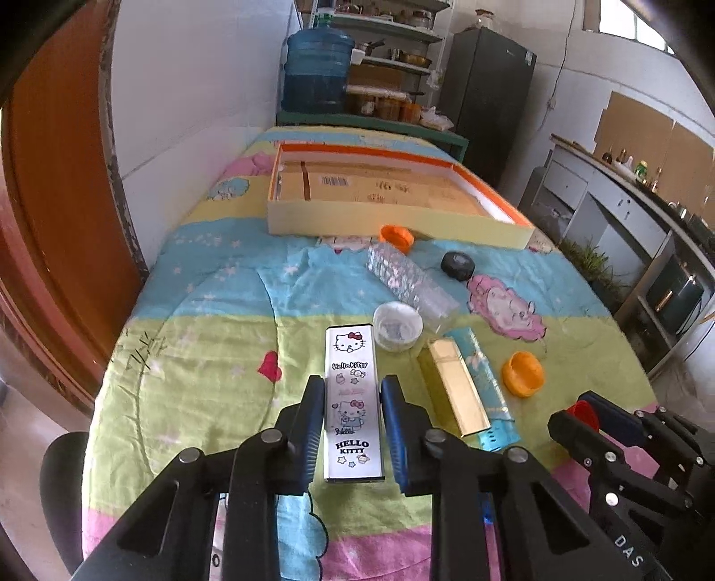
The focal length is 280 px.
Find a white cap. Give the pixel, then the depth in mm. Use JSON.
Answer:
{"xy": [397, 325], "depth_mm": 168}

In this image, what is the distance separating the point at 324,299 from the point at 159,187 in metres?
0.19

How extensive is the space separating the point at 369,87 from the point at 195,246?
1.11m

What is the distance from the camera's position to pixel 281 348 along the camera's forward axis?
0.494ft

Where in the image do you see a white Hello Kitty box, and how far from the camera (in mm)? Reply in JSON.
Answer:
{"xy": [353, 402], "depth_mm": 114}

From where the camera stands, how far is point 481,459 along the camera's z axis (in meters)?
0.07

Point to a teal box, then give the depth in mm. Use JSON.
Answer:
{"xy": [485, 389], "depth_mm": 138}

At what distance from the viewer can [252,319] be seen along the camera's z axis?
161 millimetres

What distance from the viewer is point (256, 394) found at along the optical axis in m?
0.13

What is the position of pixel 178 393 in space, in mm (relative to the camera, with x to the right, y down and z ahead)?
(-92, 43, 119)

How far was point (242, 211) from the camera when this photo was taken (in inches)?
9.83

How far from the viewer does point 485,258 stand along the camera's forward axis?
0.25 metres

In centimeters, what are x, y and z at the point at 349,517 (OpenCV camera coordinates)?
(-0.2, 9.0, 9.6)

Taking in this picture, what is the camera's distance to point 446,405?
0.13 m

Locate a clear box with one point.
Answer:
[409, 282]

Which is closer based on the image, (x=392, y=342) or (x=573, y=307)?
(x=392, y=342)

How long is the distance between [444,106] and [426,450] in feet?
7.95

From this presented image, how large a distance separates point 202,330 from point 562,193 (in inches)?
63.94

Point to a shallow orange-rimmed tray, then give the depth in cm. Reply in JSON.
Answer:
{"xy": [393, 210], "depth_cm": 22.4}

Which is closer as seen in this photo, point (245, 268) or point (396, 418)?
point (396, 418)

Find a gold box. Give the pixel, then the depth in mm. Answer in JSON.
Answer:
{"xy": [454, 387], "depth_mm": 132}

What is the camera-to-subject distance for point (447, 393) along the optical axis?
12.9cm

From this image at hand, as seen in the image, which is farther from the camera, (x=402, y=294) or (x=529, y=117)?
(x=529, y=117)
